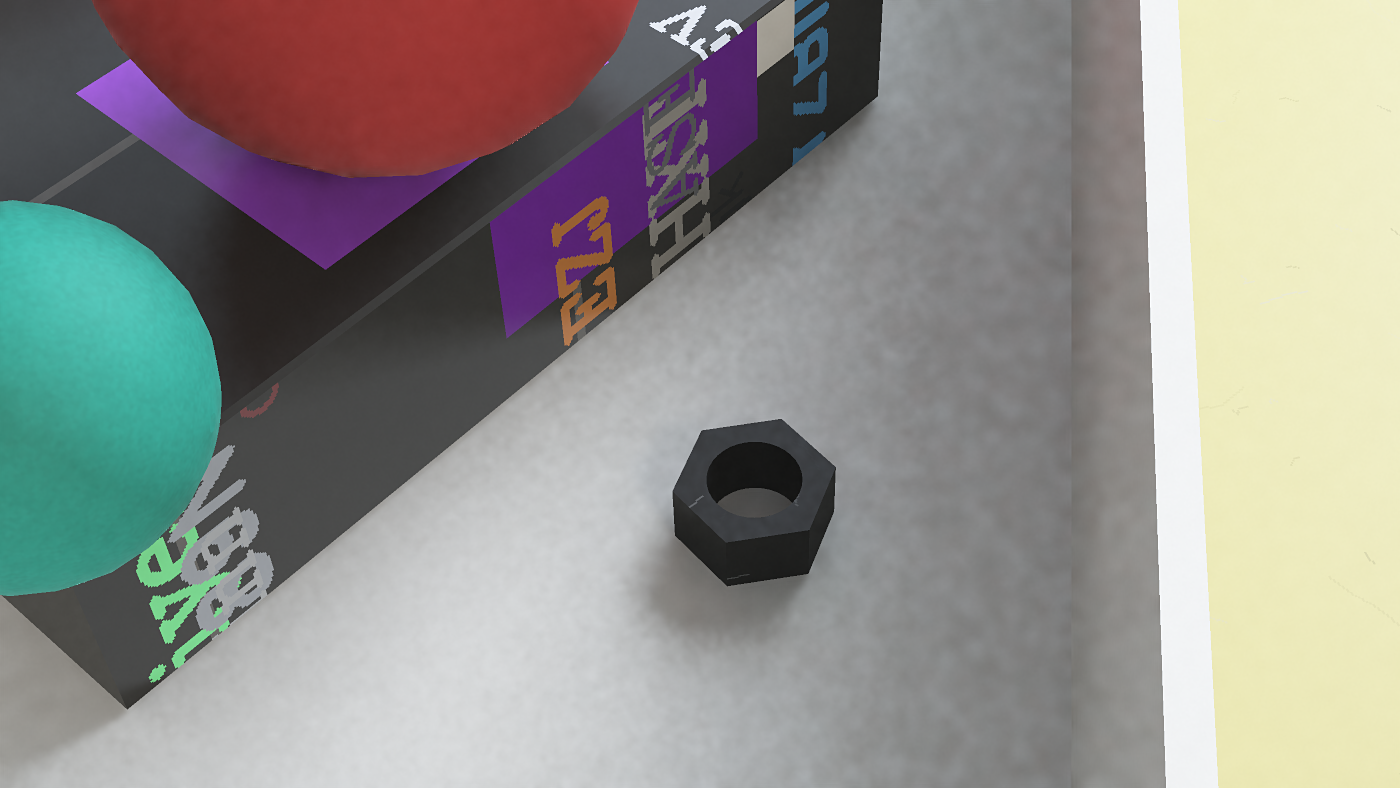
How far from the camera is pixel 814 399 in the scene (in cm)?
29.6

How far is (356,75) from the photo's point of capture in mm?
232

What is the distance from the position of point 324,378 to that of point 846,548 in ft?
0.24

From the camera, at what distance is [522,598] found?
27.5cm

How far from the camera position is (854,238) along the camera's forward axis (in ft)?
1.04

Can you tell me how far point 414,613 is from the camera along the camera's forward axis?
0.899 ft

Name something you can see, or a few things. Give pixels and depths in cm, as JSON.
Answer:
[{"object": "nut", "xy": [754, 466], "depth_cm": 28.3}]

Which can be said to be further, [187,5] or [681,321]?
[681,321]

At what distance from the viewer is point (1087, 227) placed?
0.29 metres

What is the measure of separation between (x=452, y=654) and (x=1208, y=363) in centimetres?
11.9

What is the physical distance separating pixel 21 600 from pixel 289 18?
3.62 inches

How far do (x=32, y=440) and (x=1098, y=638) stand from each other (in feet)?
0.39

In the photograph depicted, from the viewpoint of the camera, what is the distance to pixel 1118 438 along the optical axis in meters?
0.23

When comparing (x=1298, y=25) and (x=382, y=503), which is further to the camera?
(x=1298, y=25)

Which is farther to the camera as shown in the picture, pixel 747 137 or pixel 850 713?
pixel 747 137

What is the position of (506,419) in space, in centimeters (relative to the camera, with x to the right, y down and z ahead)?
(-2.8, 0.4, 29.5)

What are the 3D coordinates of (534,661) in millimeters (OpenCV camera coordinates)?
(-22, 35, 269)

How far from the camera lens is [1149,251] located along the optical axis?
214 millimetres
